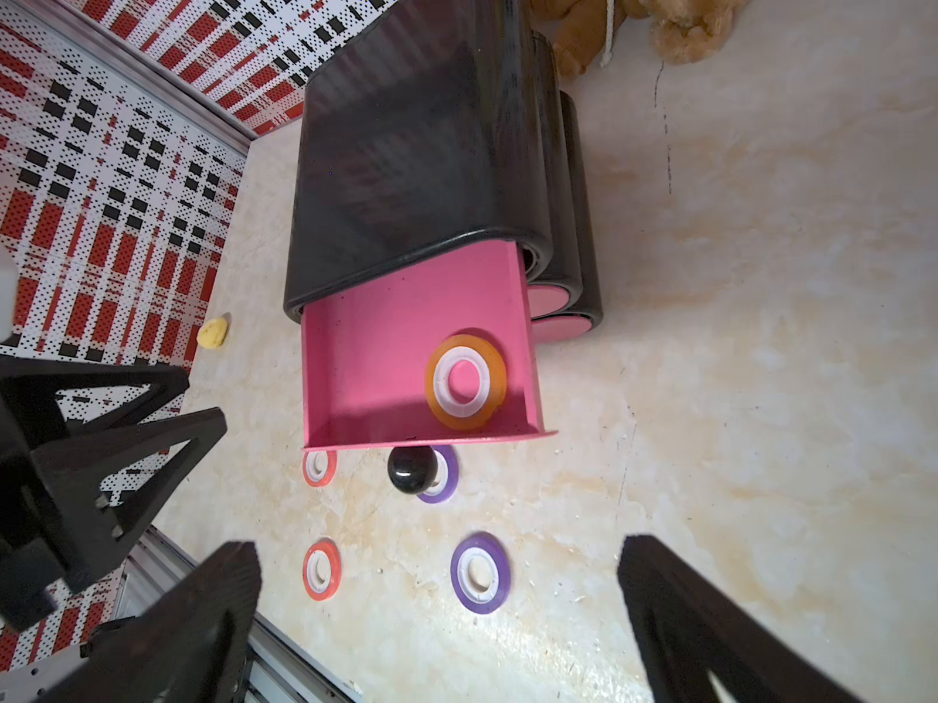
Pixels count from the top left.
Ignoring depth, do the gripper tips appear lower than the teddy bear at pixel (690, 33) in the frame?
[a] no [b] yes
b
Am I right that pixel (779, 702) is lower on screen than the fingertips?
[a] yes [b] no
a
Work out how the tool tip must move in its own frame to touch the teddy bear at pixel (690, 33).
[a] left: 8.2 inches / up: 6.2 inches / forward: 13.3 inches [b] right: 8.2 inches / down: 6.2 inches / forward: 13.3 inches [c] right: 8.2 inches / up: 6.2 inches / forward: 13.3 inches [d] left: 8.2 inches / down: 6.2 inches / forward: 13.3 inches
c
